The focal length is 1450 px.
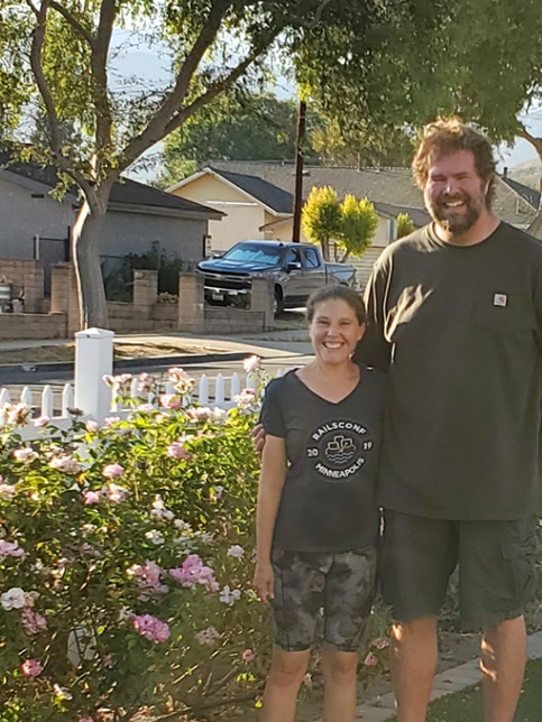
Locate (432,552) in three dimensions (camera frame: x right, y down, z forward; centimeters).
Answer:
(48, 57, 431)

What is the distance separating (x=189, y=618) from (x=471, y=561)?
2.94 ft

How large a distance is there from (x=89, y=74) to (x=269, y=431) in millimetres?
20389

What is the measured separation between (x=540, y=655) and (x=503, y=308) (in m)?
2.58

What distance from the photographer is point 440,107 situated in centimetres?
2232

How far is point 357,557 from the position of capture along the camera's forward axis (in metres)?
4.18

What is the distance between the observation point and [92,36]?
22.9 m

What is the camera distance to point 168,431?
5146 mm

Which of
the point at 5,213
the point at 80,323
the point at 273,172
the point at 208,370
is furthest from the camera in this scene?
the point at 273,172

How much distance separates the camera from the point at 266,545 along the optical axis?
13.5 feet

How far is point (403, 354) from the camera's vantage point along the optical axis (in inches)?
167

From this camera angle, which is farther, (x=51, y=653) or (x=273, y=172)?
(x=273, y=172)

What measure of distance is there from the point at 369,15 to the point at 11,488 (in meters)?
18.9

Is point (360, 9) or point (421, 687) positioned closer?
point (421, 687)

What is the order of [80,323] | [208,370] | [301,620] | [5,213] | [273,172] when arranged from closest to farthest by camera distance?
[301,620] → [208,370] → [80,323] → [5,213] → [273,172]

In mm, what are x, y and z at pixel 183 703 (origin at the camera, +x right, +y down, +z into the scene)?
(-320, 1252, 5261)

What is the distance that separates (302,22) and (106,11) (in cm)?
305

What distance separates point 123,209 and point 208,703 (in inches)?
1188

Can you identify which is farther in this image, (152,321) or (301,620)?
(152,321)

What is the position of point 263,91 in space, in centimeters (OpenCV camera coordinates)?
(-14, -453, 2434)

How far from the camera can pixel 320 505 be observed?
13.5 feet

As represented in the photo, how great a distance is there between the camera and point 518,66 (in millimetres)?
25137

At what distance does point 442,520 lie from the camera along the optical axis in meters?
4.29
